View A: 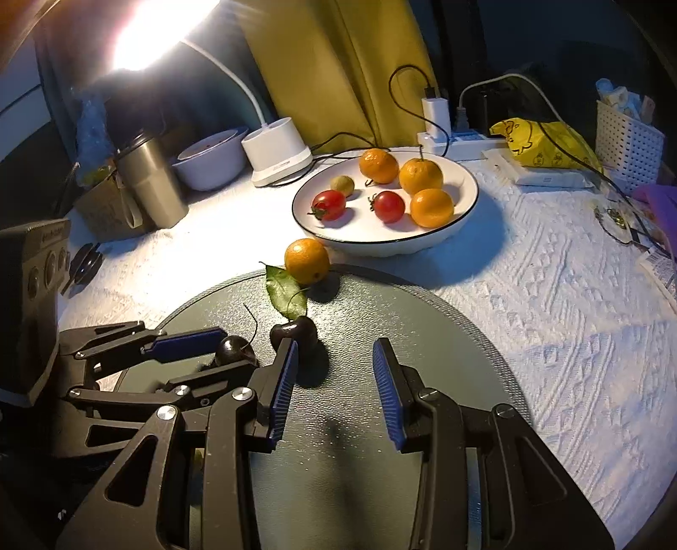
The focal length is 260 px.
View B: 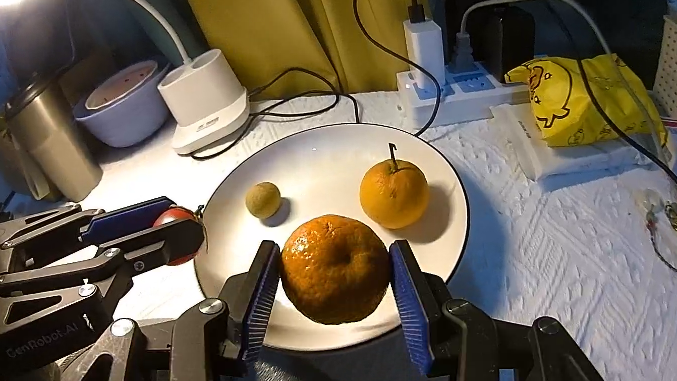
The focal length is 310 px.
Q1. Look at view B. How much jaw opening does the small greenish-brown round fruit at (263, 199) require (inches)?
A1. I'd put it at 1.1 inches.

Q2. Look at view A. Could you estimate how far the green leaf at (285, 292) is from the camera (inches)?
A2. Somewhere near 7.8 inches.

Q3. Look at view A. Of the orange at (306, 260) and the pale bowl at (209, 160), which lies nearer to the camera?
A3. That would be the orange.

